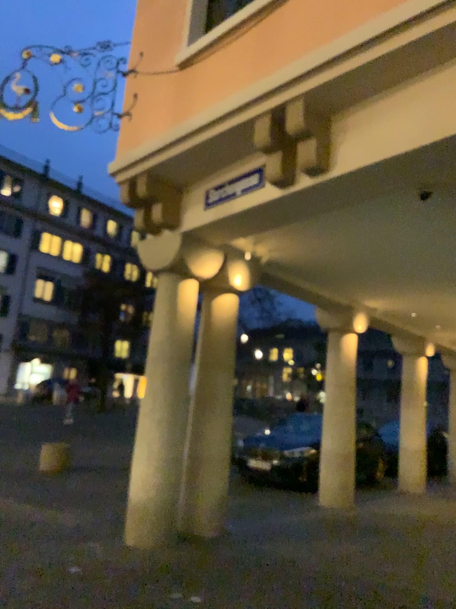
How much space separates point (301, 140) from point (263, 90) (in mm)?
447

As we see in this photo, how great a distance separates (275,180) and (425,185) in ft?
3.58

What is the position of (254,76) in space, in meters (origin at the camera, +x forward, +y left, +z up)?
(3.90, -0.21, 1.68)

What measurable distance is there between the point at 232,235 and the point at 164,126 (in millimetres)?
1209

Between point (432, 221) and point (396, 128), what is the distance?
144 centimetres

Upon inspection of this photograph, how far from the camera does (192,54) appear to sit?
474cm

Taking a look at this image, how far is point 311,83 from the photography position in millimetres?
3420

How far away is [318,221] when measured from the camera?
4.52 metres

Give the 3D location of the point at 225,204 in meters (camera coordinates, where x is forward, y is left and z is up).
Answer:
(4.60, 0.01, 0.83)

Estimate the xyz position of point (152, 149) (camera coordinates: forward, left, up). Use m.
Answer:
(4.81, 0.70, 1.38)

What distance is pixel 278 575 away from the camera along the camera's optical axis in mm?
4152

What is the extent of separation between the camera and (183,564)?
4.34m

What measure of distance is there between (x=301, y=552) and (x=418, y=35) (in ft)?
14.1

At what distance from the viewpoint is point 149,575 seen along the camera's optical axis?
156 inches

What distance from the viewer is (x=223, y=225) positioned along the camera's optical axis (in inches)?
189

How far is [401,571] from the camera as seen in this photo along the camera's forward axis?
440 centimetres

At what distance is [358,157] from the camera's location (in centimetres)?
348
